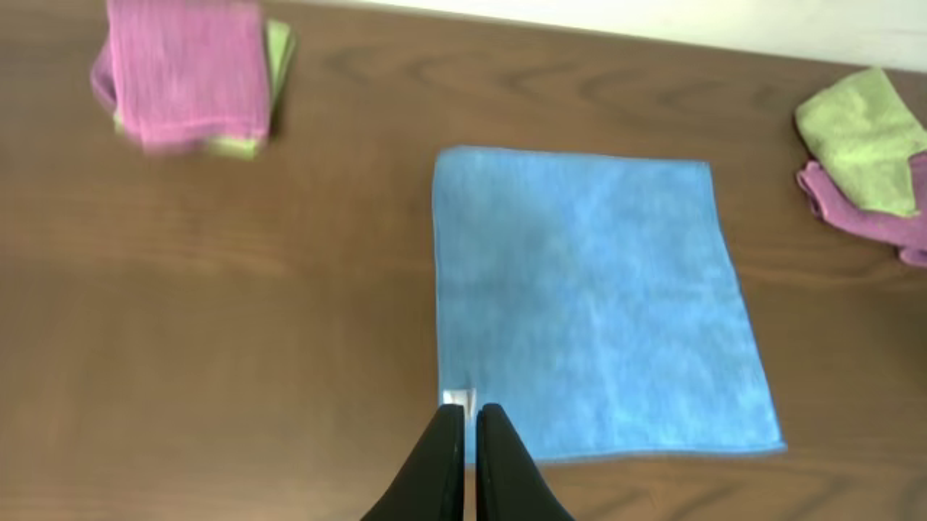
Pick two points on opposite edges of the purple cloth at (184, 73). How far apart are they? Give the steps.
Real span ≈ 15.5 cm
Opposite edges: (91, 73), (265, 73)
Span in the image = 265 - 91 = 174 px
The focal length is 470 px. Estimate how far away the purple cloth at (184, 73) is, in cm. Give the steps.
Distance = focal length * real span / span in the image = 470 * 15.5 / 174 = 41.9 cm
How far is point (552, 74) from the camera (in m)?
0.55
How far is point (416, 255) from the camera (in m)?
0.43
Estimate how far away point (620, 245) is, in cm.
46.5
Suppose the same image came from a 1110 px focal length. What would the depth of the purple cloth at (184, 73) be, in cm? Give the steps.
Distance = focal length * real span / span in the image = 1110 * 15.5 / 174 = 98.9 cm
